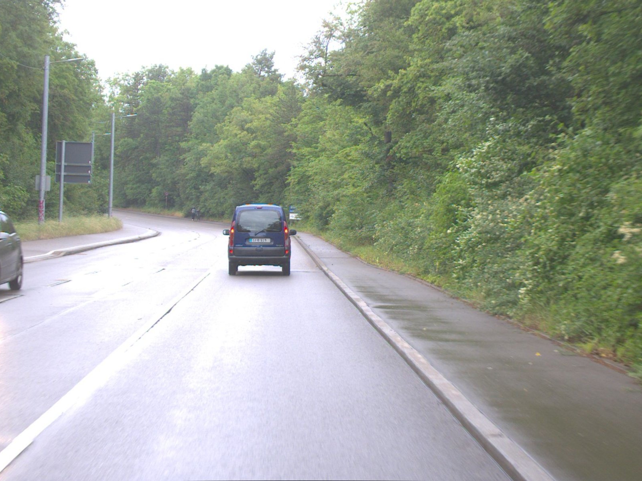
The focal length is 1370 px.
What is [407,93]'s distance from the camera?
4424cm

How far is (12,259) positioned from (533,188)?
946 cm

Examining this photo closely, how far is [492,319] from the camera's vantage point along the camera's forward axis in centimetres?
1886

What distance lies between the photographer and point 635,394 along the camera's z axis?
11.3 metres

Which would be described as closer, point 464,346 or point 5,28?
point 464,346

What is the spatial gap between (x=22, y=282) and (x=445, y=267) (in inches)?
378

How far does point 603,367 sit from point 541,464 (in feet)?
17.9

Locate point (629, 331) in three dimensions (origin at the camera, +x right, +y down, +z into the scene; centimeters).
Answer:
(329, 97, 1472)

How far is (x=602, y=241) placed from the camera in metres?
16.1

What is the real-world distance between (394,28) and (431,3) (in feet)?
31.8

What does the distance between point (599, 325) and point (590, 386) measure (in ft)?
11.7

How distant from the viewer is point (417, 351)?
1432cm

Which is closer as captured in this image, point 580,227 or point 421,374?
point 421,374

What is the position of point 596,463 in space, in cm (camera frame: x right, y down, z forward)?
(161, 129, 804)

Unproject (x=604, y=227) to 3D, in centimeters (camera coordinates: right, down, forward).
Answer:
(352, -16, 1714)

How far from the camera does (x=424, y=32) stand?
45.3m

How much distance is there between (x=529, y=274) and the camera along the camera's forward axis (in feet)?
62.0

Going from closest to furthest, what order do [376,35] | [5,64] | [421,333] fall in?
[421,333] → [376,35] → [5,64]

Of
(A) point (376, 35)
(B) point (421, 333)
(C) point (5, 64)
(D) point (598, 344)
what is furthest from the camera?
(C) point (5, 64)

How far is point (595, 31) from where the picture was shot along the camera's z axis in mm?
18576

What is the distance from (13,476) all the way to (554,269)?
1083cm

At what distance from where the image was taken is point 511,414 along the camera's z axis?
32.3 feet

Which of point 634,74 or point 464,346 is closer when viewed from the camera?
point 464,346
